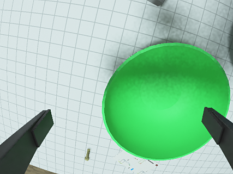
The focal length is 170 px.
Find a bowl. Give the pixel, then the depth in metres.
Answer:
(164, 100), 0.269 metres

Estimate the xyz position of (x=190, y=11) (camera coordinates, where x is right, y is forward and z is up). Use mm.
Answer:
(109, 219, 114)

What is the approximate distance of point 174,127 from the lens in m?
0.265

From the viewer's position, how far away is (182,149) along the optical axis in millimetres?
234

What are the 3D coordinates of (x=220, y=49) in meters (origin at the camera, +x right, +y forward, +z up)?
(0.168, 0.235, 0.061)

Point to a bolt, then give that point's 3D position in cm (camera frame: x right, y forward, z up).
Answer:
(87, 155), at (-6.0, 32.0, -13.7)

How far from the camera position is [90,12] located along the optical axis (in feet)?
0.759

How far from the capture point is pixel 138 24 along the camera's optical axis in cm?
23.3

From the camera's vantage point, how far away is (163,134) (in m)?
0.264

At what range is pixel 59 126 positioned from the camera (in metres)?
0.308

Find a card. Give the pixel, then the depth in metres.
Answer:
(135,162), 0.328 metres

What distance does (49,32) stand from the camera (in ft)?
0.806

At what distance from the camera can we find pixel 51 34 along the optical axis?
0.808 ft

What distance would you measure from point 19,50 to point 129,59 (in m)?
0.202

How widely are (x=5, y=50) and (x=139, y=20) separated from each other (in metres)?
0.239

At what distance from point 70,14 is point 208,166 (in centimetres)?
42.2
